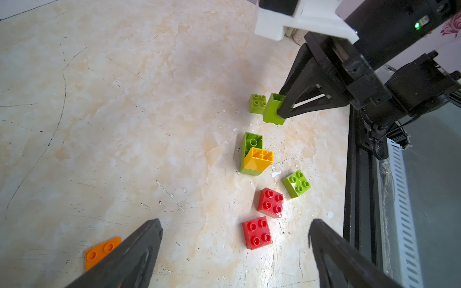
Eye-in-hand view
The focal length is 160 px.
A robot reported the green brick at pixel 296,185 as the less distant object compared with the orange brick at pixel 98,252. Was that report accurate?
no
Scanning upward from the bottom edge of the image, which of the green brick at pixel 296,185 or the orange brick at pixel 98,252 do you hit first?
the orange brick
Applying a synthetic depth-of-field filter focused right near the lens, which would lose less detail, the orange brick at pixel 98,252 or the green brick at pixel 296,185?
the orange brick
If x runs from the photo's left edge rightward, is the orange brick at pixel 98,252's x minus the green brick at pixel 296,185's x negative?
yes
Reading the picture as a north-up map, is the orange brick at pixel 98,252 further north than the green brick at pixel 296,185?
no
